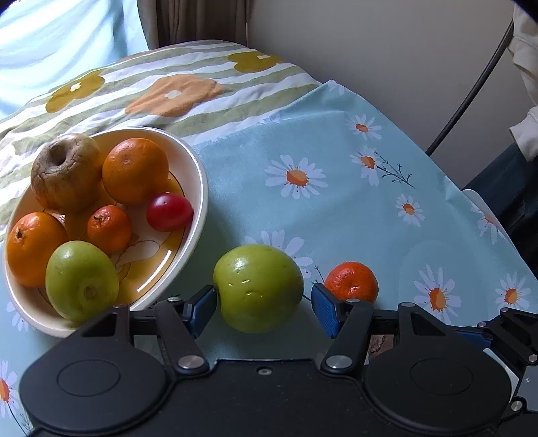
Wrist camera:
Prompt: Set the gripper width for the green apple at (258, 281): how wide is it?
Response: 4.6 centimetres

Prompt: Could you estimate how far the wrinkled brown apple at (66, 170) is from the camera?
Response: 14.3 centimetres

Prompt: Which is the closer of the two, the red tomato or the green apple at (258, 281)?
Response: the green apple

